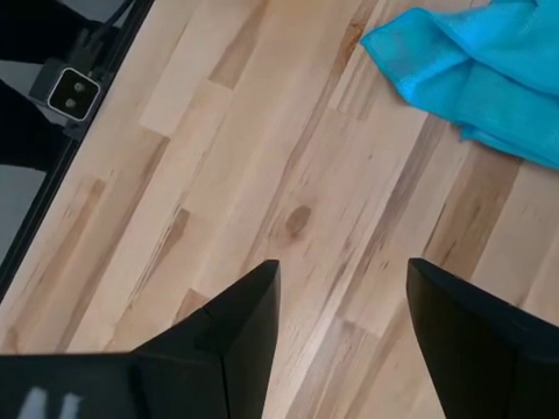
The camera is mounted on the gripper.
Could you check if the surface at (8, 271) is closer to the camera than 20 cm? no
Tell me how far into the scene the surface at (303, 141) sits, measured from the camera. 35.0 cm
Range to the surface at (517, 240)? 28.9 cm
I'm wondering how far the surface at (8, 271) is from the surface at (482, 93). 49.9 cm
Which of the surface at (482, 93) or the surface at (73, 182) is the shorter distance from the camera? the surface at (482, 93)
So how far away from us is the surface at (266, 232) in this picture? 35.0 cm
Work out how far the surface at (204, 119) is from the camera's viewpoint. 38.2 cm
